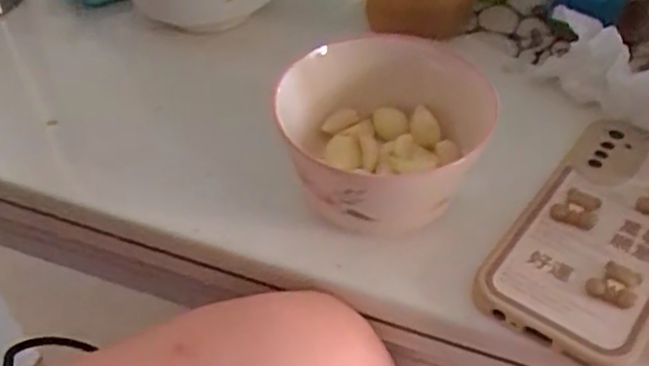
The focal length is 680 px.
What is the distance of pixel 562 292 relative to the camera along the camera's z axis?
31.8 cm

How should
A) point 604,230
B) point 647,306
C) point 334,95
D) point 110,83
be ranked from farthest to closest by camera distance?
point 110,83 > point 334,95 > point 604,230 > point 647,306

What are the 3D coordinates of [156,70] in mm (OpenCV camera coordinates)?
(-127, -85, 517)

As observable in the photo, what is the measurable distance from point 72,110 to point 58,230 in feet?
0.542

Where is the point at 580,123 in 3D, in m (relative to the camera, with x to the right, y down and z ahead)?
(0.157, -0.036, 0.412)

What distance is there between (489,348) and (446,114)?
0.432 ft

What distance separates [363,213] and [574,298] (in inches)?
4.27

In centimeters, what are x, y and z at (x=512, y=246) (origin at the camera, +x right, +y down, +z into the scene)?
(9.5, 3.2, 33.8)

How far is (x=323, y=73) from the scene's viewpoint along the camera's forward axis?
0.393 m

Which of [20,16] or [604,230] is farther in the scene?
[20,16]

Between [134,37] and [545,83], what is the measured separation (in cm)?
29.3

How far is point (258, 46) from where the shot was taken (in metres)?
0.531

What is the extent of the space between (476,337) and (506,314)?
0.022 m

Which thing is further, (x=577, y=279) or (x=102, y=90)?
(x=102, y=90)

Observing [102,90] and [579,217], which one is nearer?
[579,217]

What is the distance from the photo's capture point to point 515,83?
0.452 meters

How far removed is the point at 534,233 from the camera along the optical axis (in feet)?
1.124

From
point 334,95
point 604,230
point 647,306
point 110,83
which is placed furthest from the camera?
point 110,83

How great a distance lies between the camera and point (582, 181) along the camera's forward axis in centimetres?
36.8

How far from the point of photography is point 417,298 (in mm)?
333

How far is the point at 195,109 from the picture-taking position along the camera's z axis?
0.550 meters

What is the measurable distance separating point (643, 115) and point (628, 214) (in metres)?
0.075

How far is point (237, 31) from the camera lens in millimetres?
506
